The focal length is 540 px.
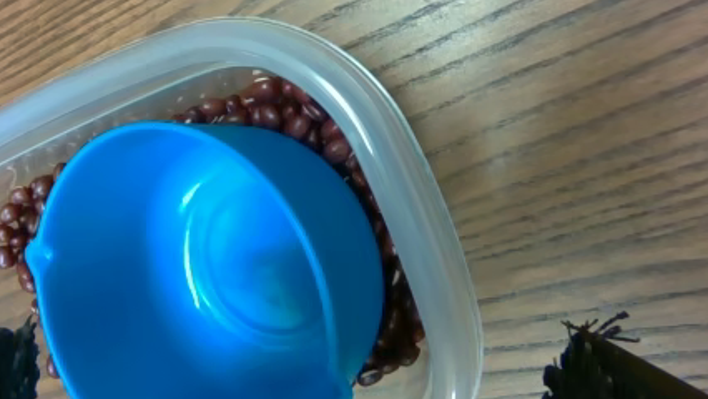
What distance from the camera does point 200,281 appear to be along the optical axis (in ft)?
0.55

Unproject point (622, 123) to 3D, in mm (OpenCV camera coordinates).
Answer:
(76, -22, 161)

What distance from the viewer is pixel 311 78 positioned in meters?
0.10

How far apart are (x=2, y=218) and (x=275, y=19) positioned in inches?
4.45

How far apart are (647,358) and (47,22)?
0.24 m

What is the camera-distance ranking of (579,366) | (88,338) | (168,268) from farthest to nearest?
(168,268), (88,338), (579,366)

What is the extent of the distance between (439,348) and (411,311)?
3.4 centimetres

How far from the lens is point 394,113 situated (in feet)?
0.57

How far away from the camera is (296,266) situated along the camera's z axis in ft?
0.53

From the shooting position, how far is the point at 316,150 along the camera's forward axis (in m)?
0.14

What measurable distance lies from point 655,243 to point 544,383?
57 mm

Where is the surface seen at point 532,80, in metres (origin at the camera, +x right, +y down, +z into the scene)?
(0.052, -0.035, 0.163)

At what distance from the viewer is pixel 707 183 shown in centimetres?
16.0

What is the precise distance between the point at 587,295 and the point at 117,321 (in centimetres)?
14.2

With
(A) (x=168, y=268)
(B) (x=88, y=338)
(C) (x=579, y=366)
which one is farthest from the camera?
(A) (x=168, y=268)

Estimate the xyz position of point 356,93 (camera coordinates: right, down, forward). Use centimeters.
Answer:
(0.0, -2.0, 10.3)

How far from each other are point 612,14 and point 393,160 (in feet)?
0.31

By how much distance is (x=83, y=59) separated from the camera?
19.6 centimetres

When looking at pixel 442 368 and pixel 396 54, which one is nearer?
pixel 442 368

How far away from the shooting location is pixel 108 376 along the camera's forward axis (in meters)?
0.14

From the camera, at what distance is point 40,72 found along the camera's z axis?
0.20m

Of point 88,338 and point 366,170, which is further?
point 88,338

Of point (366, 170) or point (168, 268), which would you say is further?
point (168, 268)
